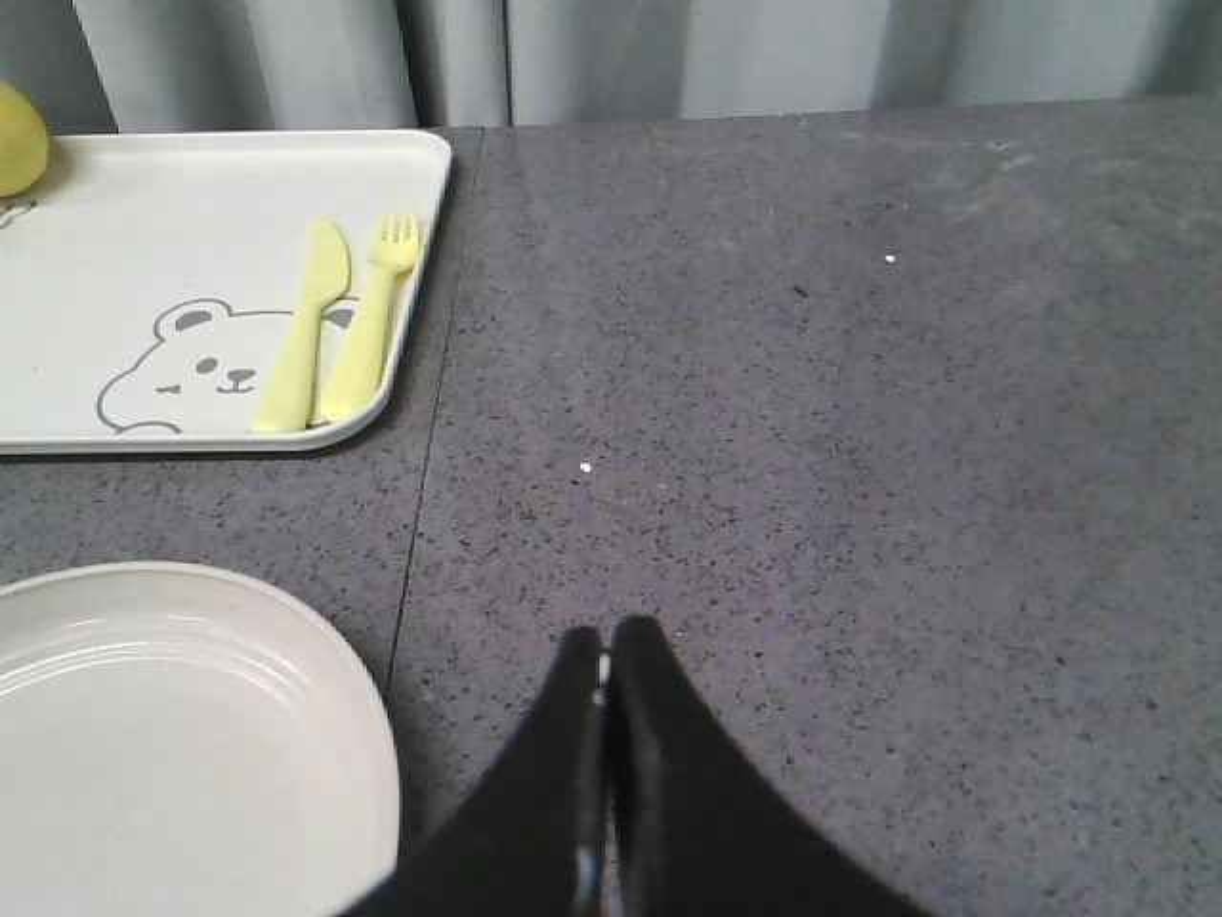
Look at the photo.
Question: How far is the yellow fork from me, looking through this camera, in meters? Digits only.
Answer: 0.407

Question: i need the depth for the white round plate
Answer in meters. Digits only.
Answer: 0.297

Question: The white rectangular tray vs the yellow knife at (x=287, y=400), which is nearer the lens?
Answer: yellow knife

